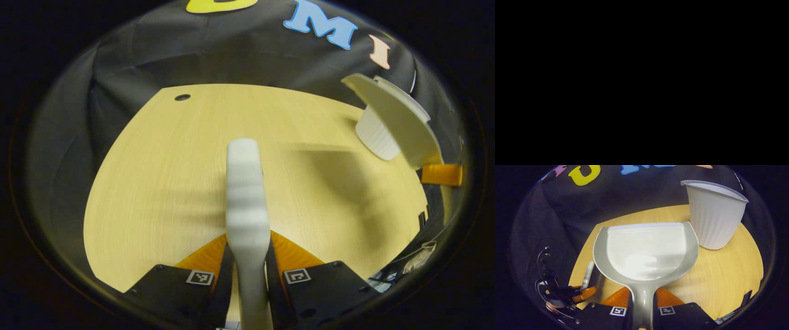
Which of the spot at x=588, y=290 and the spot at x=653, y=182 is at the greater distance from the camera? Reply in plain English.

Of the two, the spot at x=588, y=290 and the spot at x=653, y=182, the farther is the spot at x=653, y=182.

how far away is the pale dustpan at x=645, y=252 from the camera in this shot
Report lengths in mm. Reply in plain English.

The pale dustpan at x=645, y=252 sits 168 mm from the camera.

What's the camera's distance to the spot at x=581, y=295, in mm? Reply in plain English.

The spot at x=581, y=295 appears at a camera distance of 139 mm.

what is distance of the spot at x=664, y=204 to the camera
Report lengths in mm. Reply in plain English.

The spot at x=664, y=204 lies at roughly 466 mm from the camera.

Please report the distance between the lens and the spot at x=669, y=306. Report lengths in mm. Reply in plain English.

Seen from the camera, the spot at x=669, y=306 lies at a depth of 66 mm.

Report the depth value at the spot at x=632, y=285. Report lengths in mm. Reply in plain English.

The camera sees the spot at x=632, y=285 at a depth of 121 mm.

